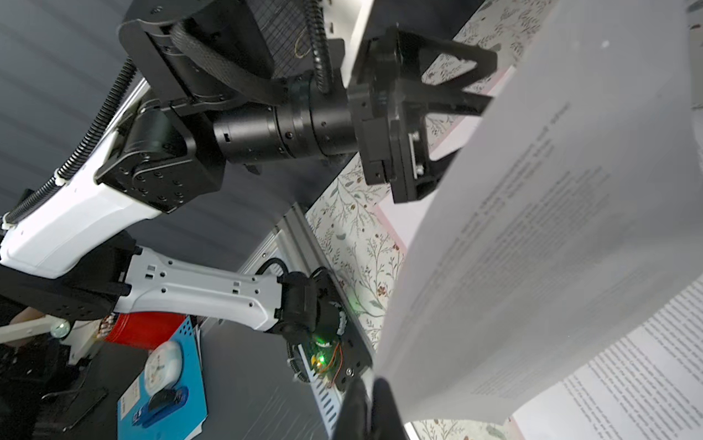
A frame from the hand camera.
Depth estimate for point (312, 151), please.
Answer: 258mm.
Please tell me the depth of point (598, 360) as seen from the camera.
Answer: 405mm.
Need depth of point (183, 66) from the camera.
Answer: 214mm.
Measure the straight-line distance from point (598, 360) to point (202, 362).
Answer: 775mm.
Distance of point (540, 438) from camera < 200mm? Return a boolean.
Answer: False
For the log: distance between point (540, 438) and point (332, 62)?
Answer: 428mm.
